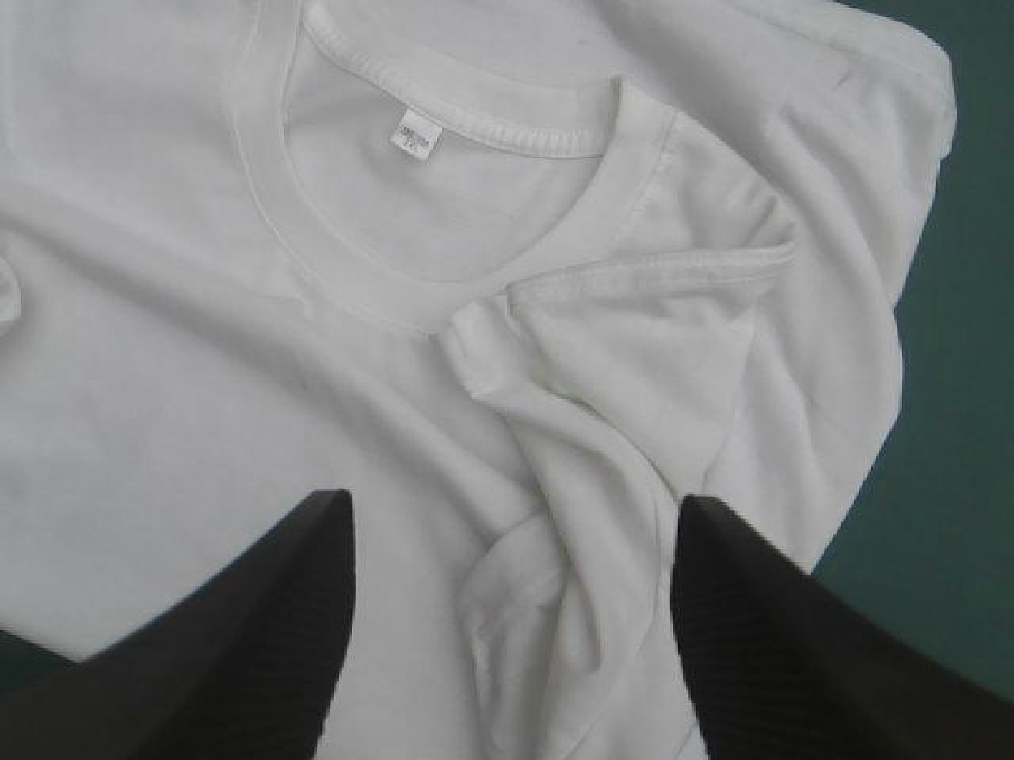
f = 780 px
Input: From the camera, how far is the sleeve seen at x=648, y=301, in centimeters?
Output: approximately 27.9 centimeters
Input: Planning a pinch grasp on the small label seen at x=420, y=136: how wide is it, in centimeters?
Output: approximately 1.7 centimeters
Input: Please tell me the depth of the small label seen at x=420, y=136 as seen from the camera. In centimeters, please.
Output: approximately 31.2 centimeters
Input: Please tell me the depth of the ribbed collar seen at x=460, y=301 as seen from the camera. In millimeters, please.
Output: approximately 312 millimeters
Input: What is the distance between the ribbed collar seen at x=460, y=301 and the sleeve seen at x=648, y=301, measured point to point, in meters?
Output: approximately 0.077 meters
